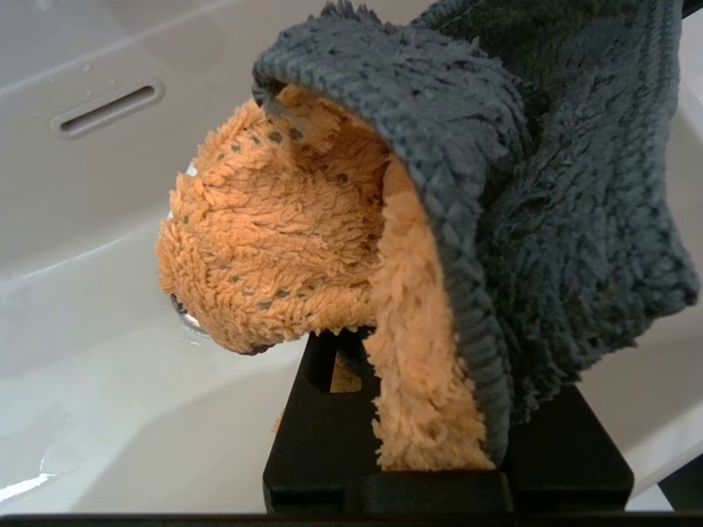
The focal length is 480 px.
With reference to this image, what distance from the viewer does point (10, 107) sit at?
1.012ft

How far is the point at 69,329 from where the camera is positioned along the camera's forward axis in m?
0.345

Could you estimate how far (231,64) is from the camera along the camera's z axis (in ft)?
1.086

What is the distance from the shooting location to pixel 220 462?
0.322 m

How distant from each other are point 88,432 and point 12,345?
84mm

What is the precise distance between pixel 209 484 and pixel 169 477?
28mm

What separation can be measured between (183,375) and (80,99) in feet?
0.646

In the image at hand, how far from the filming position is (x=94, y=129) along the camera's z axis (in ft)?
1.078

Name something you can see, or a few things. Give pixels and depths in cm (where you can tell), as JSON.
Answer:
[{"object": "towel", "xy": [411, 219]}, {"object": "sink basin", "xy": [9, 330], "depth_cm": 34.4}, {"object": "chrome drain stopper", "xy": [181, 311]}]

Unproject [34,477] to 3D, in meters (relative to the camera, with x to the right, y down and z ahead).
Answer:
(-0.211, 0.143, 0.320)

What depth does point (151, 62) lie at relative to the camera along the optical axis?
0.318 metres

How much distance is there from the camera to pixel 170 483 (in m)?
0.320

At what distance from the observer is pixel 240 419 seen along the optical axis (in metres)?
0.329

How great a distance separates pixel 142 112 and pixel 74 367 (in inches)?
7.26

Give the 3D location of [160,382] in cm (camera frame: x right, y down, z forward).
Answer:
(-13.3, 8.3, 33.5)
